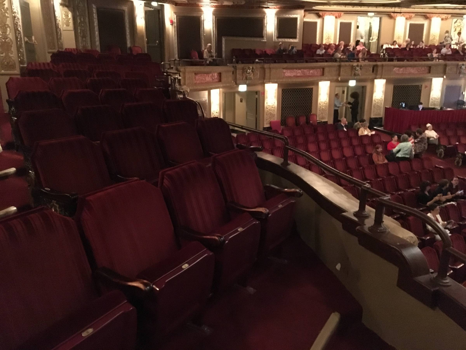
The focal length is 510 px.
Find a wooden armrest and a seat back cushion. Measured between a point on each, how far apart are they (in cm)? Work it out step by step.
Wooden armrest: pixel (123, 281), depth ≈ 278.6 cm
Seat back cushion: pixel (127, 227), depth ≈ 304.2 cm
Gap across the image ≈ 27.3 cm
Depth gap = 304.2 − 278.6 = 25.6 cm
Straight-line distance = √(gap across the image² + depth gap²) = √(27.3² + 25.6²) = 37.4 cm
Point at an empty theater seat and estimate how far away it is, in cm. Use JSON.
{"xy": [146, 255], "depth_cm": 309.7}
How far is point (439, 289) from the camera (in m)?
2.98
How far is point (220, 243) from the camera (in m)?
3.12
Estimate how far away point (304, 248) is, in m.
4.07
